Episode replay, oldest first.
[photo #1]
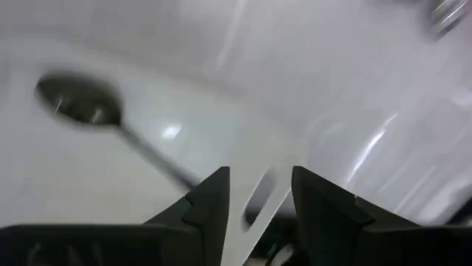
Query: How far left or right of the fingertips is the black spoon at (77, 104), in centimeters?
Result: Left 13.4 centimetres.
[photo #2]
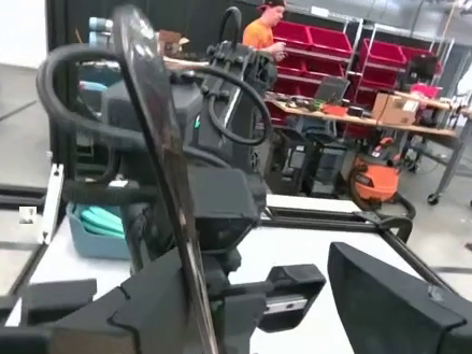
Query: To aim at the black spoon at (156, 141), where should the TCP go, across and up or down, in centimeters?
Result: Left 2.6 centimetres / up 4.0 centimetres.
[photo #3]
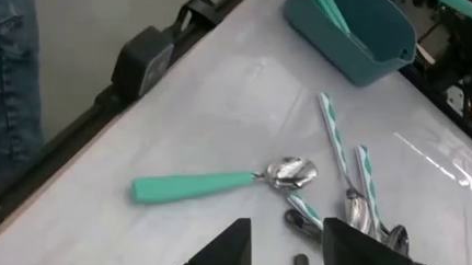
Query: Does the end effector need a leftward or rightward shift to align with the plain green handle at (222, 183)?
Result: Left.
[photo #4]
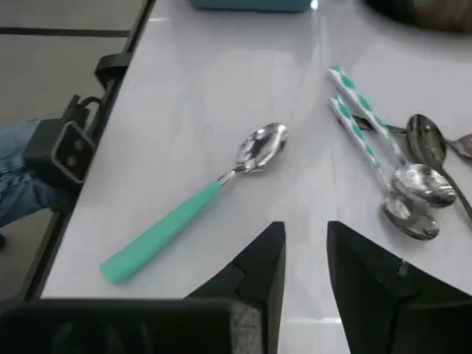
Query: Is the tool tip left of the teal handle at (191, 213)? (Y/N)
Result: N.
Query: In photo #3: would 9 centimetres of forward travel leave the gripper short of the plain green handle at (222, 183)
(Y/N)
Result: Y.
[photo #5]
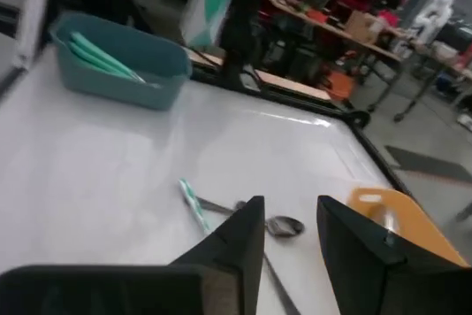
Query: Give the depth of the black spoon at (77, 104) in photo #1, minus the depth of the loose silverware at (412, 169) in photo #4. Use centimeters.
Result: -9.7 centimetres.
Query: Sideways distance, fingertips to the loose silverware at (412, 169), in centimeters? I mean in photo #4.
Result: Right 11.1 centimetres.
